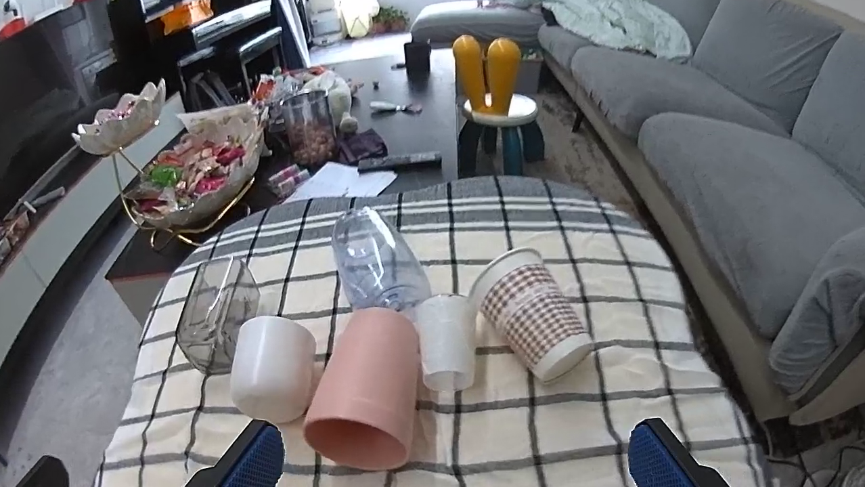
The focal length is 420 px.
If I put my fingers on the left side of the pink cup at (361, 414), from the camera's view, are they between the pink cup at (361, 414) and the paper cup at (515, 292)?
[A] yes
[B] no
[B]
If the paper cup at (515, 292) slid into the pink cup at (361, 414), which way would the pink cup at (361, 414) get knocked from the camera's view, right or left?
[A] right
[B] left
[B]
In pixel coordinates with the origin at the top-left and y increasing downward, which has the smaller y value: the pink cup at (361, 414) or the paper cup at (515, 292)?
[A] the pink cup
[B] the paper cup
[B]
